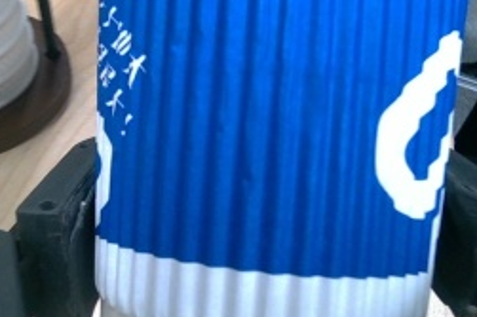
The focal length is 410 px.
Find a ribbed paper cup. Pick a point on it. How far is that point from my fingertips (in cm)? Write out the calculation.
Where the fingertips would meet: pixel (246, 163), depth ≈ 11.4 cm
Ribbed paper cup: pixel (282, 14), depth ≈ 5.3 cm
Ahead = object depth - fingertip depth = 5.3 - 11.4 = -6.1 cm
Right of the fingertips ≈ 0.0 cm
Down from the fingertips ≈ -2.3 cm
Straight-line distance = √(ahead² + right² + down²) = √((-6.1)² + 0.0² + (-2.3)²) = 6.5 cm
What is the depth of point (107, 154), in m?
0.066
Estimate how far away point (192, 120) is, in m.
0.057
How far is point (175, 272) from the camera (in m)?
0.059
